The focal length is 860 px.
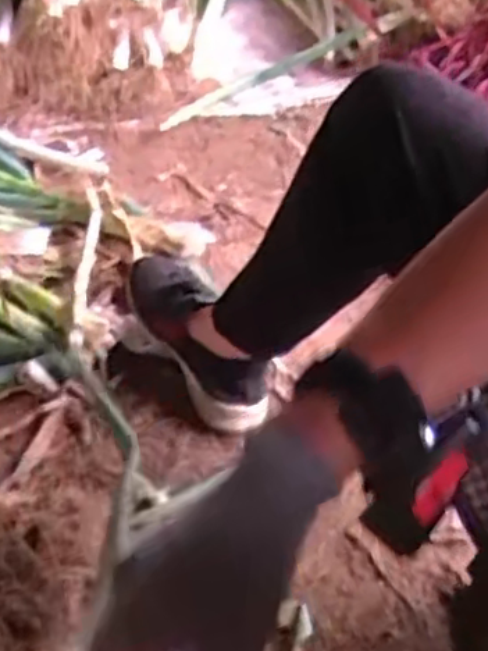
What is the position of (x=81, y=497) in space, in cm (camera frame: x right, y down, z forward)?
(-15.1, 15.7, 82.4)

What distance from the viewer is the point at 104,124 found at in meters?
1.236

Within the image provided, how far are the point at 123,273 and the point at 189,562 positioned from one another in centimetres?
65.8

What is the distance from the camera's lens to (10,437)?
2.961ft

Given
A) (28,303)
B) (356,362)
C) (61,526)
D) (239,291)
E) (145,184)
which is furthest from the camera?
(145,184)

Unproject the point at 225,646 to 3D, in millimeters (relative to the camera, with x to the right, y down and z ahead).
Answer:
(-8, 137, 392)

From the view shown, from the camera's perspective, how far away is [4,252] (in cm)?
101.3

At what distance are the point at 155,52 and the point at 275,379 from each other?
59.1 cm

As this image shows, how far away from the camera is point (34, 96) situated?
4.003 feet

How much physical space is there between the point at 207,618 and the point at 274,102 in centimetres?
103.3

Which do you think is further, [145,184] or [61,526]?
[145,184]

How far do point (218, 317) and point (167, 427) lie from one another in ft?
0.426

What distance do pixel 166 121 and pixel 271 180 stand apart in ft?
0.652

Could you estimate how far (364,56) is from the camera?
1361mm

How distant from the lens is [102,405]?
93.1cm

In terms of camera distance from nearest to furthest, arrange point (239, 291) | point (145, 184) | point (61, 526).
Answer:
point (61, 526), point (239, 291), point (145, 184)

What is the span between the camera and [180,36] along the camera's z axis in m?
1.300

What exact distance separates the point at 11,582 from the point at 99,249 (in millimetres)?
446

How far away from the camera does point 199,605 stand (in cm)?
39.6

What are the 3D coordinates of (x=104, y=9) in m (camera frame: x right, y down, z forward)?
(-0.207, -0.467, 1.221)

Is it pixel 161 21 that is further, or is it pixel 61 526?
pixel 161 21

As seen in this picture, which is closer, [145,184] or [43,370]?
[43,370]

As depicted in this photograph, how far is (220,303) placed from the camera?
88.0 cm
